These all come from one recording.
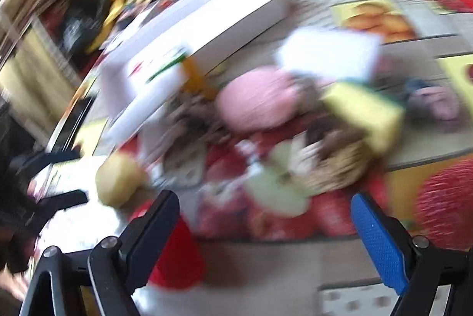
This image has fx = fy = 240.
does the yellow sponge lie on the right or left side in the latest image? Right.
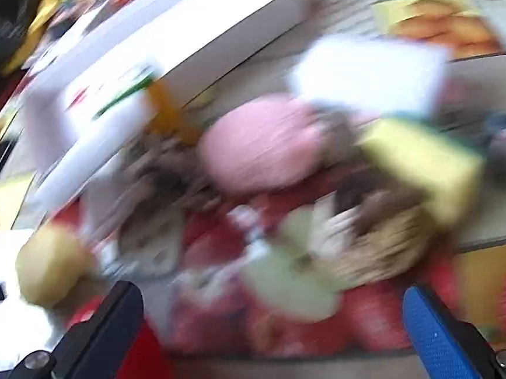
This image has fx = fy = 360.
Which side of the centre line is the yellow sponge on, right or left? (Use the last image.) Right.
